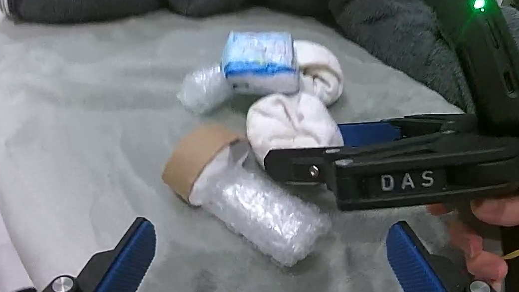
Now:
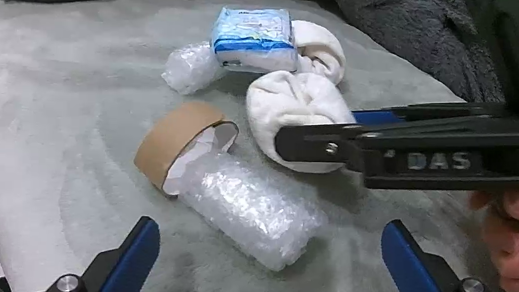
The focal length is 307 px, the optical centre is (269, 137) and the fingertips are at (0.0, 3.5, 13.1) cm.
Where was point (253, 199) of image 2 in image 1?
[268, 205]
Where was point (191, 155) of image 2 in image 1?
[211, 170]
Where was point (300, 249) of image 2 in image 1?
[309, 247]
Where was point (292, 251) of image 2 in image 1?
[302, 248]
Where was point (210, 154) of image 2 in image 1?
[227, 168]
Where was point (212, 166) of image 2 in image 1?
[230, 178]
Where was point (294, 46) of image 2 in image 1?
[297, 67]
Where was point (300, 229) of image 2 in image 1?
[308, 229]
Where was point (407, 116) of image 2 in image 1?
[401, 127]
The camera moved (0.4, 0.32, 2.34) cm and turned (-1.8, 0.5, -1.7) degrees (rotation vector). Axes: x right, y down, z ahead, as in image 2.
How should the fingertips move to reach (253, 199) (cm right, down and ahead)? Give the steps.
Match in image 1: (268, 205)
Lens distortion: small
Corrected for the turn = (268, 205) rotated by (1.8, -0.5, 1.7) degrees = (263, 195)
Shift in x = 263 − 253 = 10 px
Pixels from centre = 263 − 269 = -6 px
Depth = (focal length × move right − pixels from centre × move ahead) / shift = (307 × 0.4 − (-6) × 2.34) / 10 = (122.8 − (-14.04)) / 10 = 136.84 / 10 = 13.7 cm
Right of the camera = (x − centre x) × depth / focal length = (253 − 269) × 13.7 / 307 = -0.7 cm
Down from the camera = (y − centre y) × depth / focal length = (199 − 137) × 13.7 / 307 = 2.8 cm
From the fingertips = (right, down, depth) − fingertips = (-0.7, 2.8, 13.7) − (0.0, 3.5, 13.1) = (-0.7, -0.7, 0.6) cm
Would closing now pinch that exact spot? maybe
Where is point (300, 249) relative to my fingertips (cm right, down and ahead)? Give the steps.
Match in image 1: (309, 247)
Lens distortion: too large to triangulate
Estimated depth ≈ 13.0 cm
Right of the camera ≈ 1.4 cm
Down from the camera ≈ 5.0 cm
From the fingertips = (right, down, depth) − fingertips = (1.4, 5.0, 13.0) − (0.0, 3.5, 13.1) = (1.4, 1.5, -0.1) cm
Would closing now pinch that exact spot? maybe
